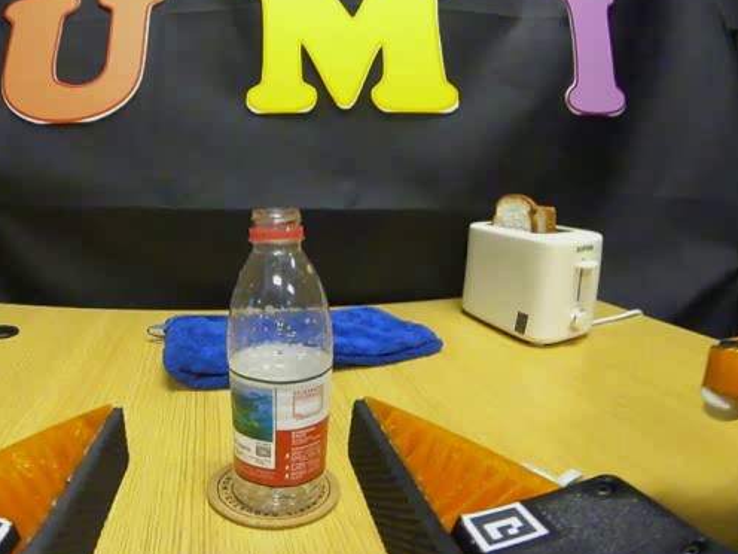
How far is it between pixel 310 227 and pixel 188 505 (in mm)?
514

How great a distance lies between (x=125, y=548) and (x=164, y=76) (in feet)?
2.25

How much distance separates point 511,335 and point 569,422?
0.25 m

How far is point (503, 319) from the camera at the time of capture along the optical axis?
0.66 metres

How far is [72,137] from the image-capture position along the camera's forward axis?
0.58 metres

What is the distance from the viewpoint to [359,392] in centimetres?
47.1

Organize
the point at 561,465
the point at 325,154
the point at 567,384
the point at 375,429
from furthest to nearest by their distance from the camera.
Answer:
the point at 325,154 > the point at 567,384 > the point at 561,465 > the point at 375,429

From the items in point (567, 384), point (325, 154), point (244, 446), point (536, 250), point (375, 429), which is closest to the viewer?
point (375, 429)

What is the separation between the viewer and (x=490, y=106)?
2.345 feet

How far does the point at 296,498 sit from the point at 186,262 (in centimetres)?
50.6

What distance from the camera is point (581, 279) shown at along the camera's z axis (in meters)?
0.59

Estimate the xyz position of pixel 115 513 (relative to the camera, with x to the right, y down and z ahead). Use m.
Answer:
(-0.148, 0.184, 0.241)

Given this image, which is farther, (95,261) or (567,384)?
(95,261)

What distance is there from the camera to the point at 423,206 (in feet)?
2.42

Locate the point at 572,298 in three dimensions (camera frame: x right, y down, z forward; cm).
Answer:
(27.3, 4.0, 59.0)

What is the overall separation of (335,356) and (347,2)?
0.61 m

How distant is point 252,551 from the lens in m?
0.23

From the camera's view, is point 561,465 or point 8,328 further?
point 8,328

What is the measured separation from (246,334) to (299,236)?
0.07 meters

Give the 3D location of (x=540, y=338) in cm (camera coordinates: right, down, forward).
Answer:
(23.2, 9.8, 60.0)

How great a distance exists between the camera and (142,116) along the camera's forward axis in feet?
1.98

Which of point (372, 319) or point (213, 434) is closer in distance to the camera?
point (213, 434)

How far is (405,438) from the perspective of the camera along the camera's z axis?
0.14 m
